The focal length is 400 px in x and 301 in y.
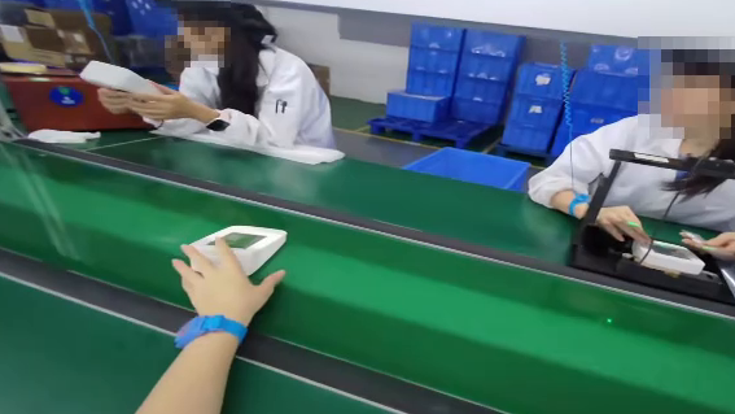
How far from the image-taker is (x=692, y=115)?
0.760 metres

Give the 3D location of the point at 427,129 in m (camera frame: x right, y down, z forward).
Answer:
(0.576, -0.970, 3.819)

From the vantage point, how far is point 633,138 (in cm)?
76.6

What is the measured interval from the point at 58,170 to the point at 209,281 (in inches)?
39.26

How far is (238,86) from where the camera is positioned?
1122 mm

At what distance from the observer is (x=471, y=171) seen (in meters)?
1.770

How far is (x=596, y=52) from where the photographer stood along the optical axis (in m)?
2.703

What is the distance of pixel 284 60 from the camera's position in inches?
44.69

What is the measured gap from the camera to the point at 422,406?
405mm

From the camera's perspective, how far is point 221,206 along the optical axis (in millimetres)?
1243

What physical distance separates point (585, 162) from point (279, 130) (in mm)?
793

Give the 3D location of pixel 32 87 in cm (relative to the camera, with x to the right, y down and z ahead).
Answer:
(-79.4, -38.3, 117.6)

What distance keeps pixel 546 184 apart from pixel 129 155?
1124mm

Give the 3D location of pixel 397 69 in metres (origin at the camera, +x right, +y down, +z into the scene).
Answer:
(0.336, -1.951, 4.369)

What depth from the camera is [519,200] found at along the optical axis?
97.4 cm

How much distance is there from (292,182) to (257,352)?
83.0 centimetres

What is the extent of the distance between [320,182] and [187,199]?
35.9 centimetres
